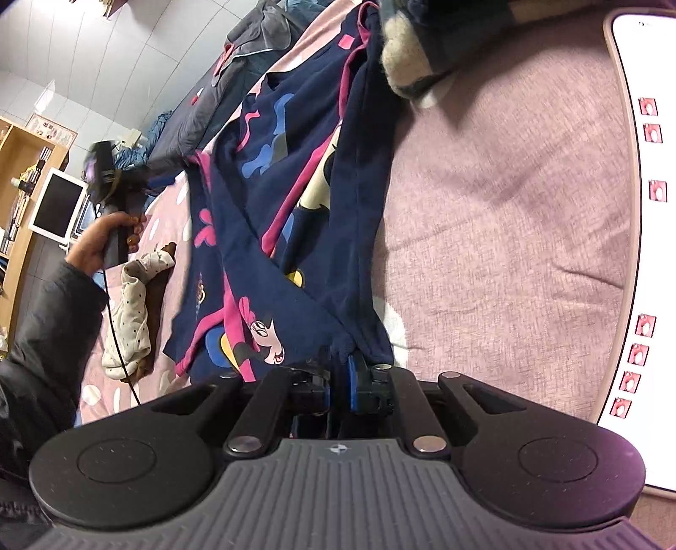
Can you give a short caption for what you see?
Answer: Cartoon-print clothing being handled on a bed
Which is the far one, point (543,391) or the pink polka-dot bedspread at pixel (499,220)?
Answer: pink polka-dot bedspread at pixel (499,220)
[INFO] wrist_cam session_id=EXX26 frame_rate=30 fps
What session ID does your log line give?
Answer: The session ID in the log is EXX26.
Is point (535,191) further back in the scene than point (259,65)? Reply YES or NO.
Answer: NO
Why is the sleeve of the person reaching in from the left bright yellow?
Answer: The sleeve isn't bright yellow; it is dark, close to black.
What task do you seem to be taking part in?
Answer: It looks like clothing is being folded or arranged on a bed using two grippers.
